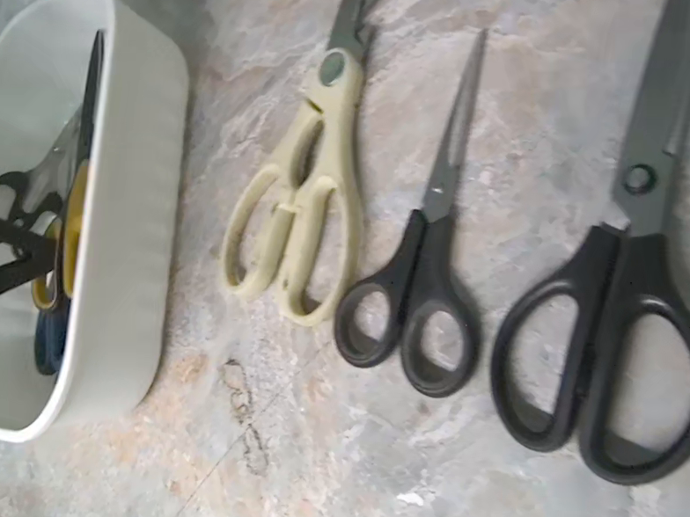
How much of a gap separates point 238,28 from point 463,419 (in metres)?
0.241

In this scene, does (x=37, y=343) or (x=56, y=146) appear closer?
(x=37, y=343)

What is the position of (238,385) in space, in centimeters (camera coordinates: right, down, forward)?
(-5.5, 6.0, 29.5)

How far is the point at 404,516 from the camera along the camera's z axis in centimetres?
23.3

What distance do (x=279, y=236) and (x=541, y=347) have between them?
0.129 meters

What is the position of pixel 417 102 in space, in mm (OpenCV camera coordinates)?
(31, -63, 265)

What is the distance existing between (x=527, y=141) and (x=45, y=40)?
322mm

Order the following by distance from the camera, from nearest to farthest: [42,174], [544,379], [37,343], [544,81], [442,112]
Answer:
[544,379] < [544,81] < [442,112] < [37,343] < [42,174]

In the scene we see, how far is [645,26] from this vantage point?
215 millimetres

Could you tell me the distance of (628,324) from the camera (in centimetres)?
19.4

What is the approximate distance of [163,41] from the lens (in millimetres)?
326

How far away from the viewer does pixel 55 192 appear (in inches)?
15.63

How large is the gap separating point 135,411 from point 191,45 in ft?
0.699

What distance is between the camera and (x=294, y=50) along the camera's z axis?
0.315 meters

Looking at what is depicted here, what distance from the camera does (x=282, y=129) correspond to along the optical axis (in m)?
0.310

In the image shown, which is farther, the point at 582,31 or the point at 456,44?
the point at 456,44

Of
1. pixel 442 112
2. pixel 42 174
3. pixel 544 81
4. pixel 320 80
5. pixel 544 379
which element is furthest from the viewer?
pixel 42 174

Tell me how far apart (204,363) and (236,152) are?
0.110m

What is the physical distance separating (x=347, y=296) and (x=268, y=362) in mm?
59

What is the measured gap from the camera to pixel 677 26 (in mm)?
207

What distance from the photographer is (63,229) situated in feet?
1.090

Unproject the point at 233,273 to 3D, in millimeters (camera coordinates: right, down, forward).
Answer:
(-59, 7, 307)

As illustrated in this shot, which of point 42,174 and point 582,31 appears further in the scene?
point 42,174
